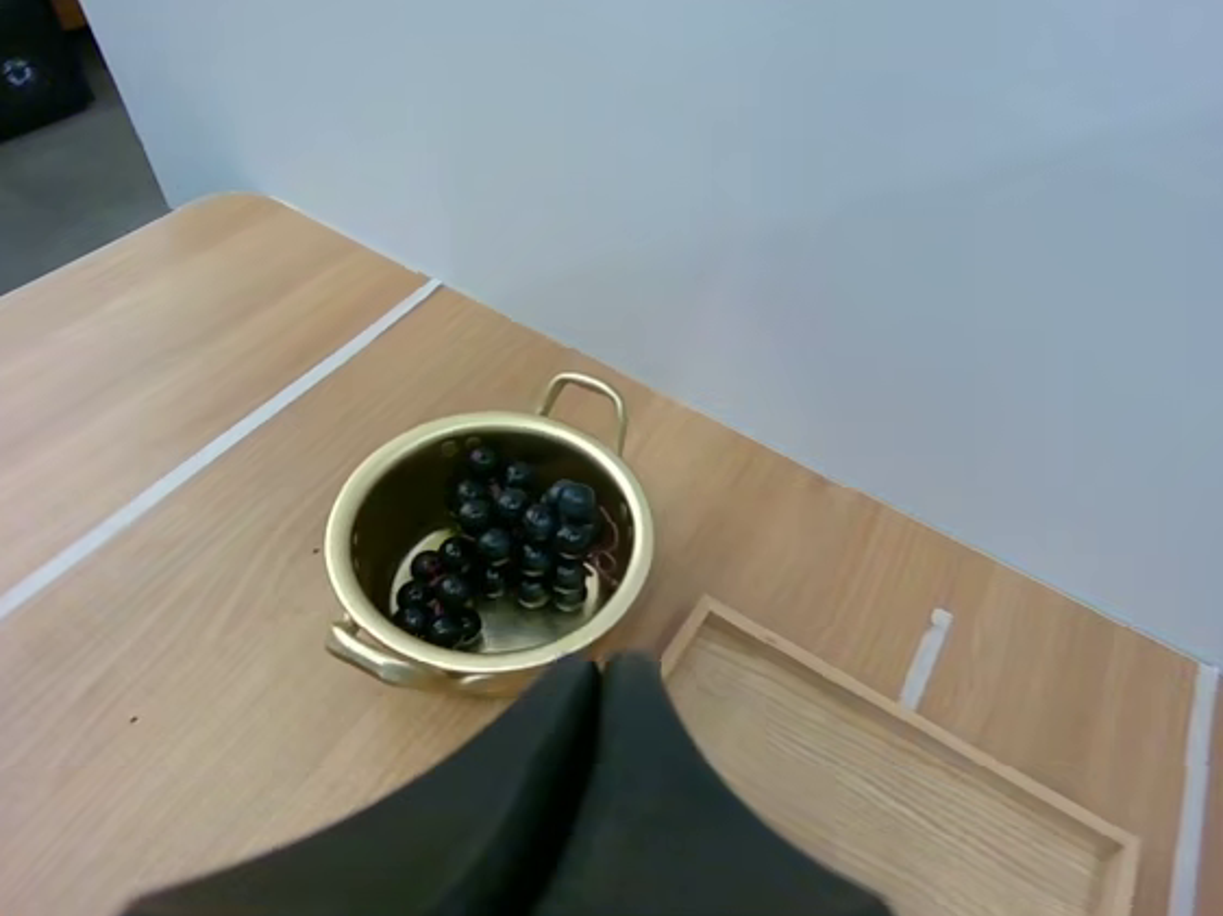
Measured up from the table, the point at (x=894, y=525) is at 0 cm.
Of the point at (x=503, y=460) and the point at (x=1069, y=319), the point at (x=503, y=460) is lower.
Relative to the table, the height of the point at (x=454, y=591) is 4 cm.
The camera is 44 cm above the table.
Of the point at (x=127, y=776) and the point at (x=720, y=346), the point at (x=127, y=776) is lower.
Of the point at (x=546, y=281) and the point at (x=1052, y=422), the point at (x=1052, y=422) is higher.
